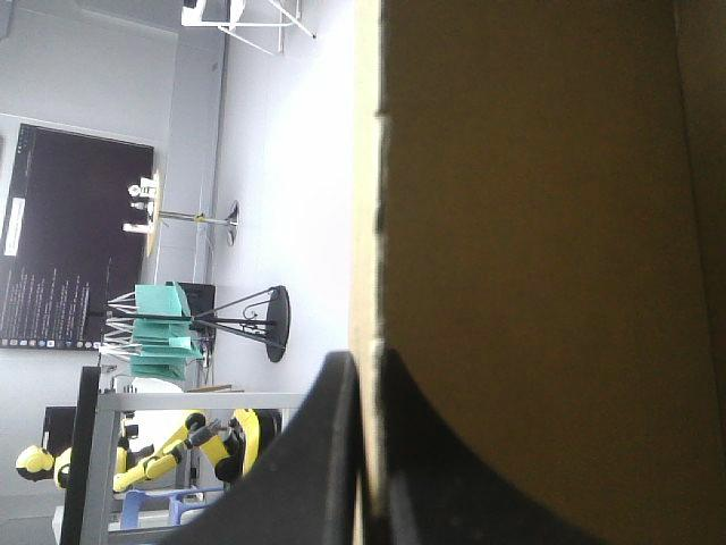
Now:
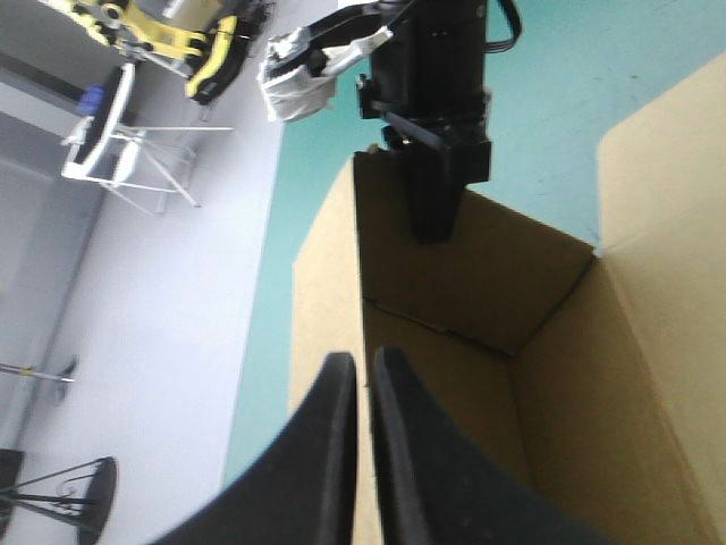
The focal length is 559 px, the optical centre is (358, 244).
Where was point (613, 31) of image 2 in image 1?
out of view
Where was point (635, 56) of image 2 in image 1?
out of view
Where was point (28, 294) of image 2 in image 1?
[184, 150]
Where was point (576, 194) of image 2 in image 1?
out of view
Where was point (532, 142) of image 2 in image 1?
out of view
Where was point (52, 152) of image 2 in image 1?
[171, 4]
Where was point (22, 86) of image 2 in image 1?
out of view
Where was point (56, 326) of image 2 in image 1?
[214, 177]
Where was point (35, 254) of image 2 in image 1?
[181, 112]
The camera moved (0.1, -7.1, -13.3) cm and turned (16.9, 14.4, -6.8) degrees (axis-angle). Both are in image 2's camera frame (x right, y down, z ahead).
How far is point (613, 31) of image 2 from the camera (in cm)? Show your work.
Match in image 1: out of view, so can't triangulate
Depth ≈ 50.1 cm
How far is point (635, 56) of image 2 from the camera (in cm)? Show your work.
Match in image 1: out of view, so can't triangulate
Depth ≈ 47.2 cm
